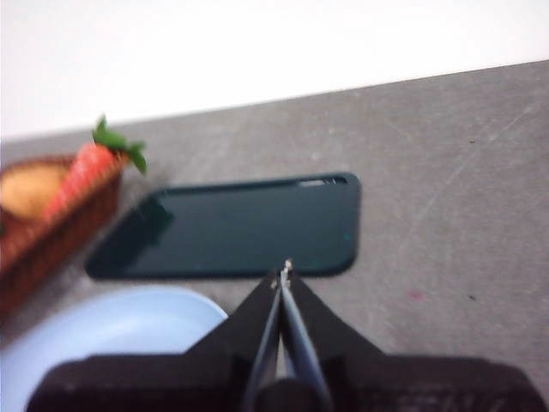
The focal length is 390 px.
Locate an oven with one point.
No oven visible
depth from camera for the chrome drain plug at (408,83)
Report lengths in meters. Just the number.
Can't see any chrome drain plug
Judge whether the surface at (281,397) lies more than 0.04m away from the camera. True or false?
True
